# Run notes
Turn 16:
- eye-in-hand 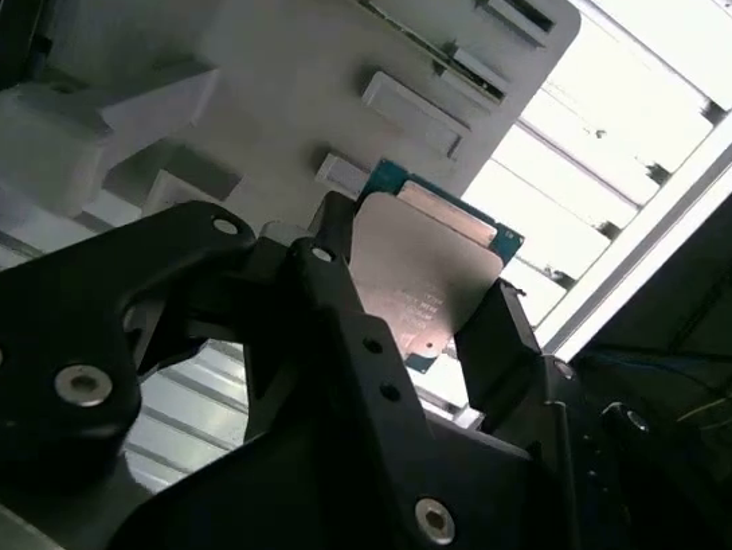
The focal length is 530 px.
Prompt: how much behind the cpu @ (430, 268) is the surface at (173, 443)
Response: 24.7 centimetres.

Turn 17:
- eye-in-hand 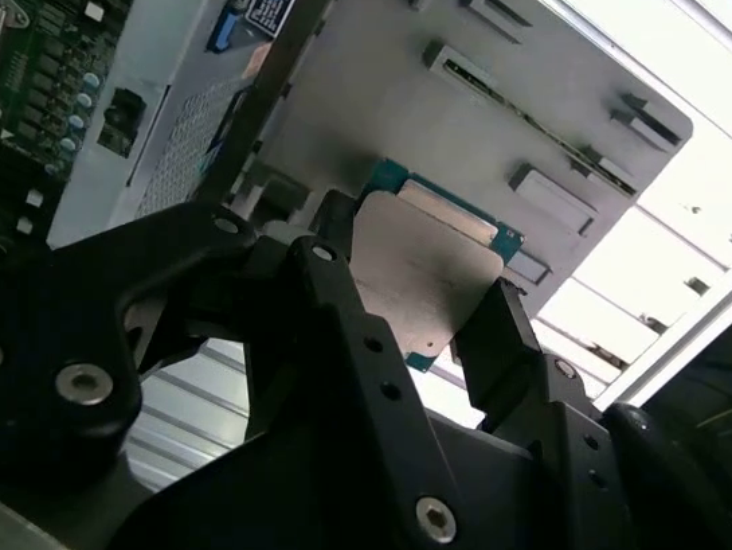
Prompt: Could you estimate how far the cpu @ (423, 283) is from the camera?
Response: 14.4 centimetres.

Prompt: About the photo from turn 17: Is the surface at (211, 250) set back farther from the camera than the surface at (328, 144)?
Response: No.

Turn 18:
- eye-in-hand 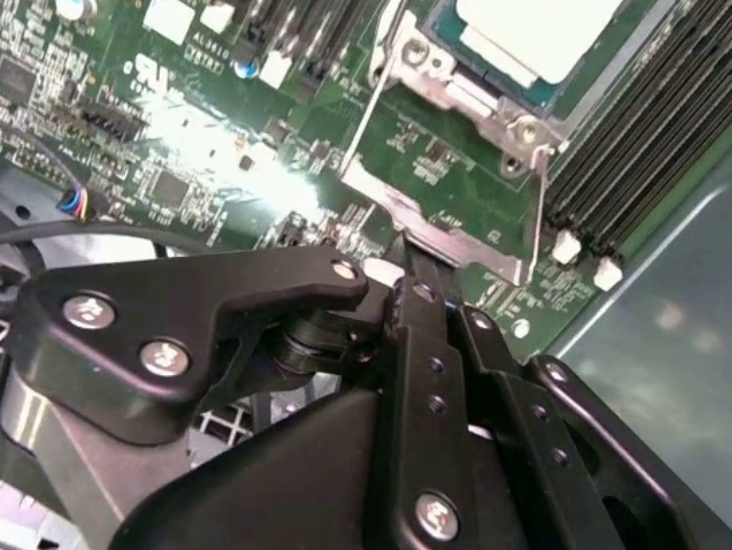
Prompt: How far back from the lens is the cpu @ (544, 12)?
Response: 16.3 centimetres.

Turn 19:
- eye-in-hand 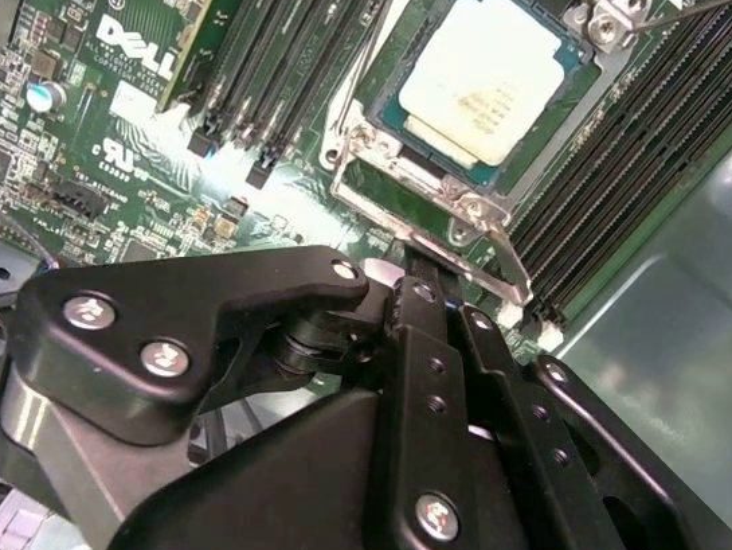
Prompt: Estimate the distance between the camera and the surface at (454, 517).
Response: 6.3 centimetres.

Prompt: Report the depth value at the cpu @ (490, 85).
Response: 17.3 centimetres.

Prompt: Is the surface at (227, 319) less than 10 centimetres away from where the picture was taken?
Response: Yes.

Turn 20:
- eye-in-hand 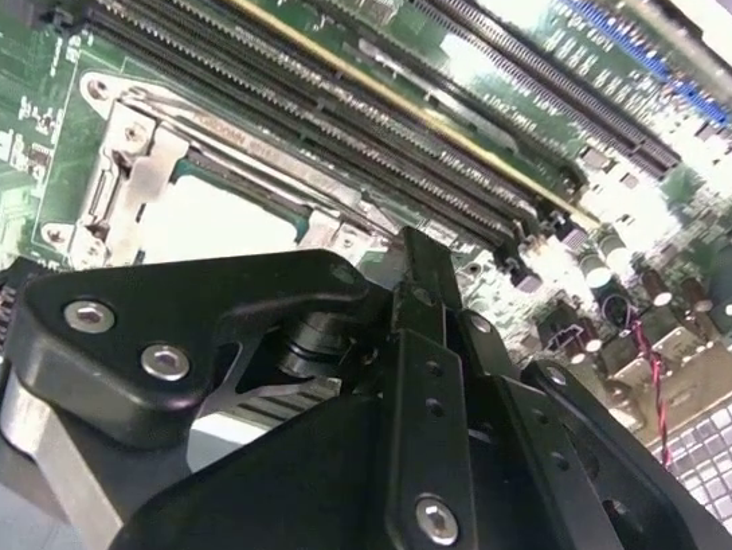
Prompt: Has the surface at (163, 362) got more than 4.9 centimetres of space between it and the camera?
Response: Yes.

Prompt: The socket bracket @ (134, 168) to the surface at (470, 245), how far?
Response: 10.8 centimetres.

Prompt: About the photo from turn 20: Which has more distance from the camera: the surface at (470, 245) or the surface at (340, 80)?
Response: The surface at (470, 245).

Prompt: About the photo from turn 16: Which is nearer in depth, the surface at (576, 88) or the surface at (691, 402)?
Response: The surface at (576, 88).

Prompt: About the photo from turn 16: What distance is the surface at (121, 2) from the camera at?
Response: 25.7 centimetres.

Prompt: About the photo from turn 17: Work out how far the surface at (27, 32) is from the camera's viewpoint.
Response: 29.0 centimetres.

